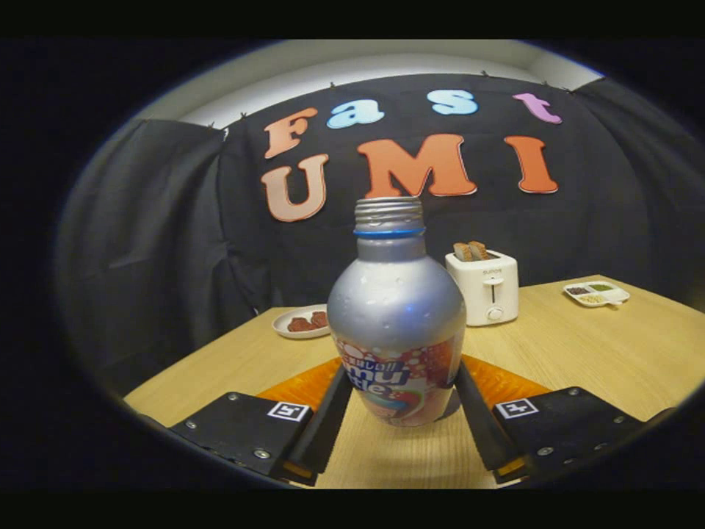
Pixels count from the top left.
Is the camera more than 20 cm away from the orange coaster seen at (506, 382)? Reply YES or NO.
NO
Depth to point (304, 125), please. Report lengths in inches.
31.5
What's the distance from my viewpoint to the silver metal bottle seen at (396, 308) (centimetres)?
8.9
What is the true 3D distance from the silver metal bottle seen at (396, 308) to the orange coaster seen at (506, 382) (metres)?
0.071
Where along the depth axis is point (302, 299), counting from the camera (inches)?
37.0
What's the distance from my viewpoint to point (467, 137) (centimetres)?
62.3
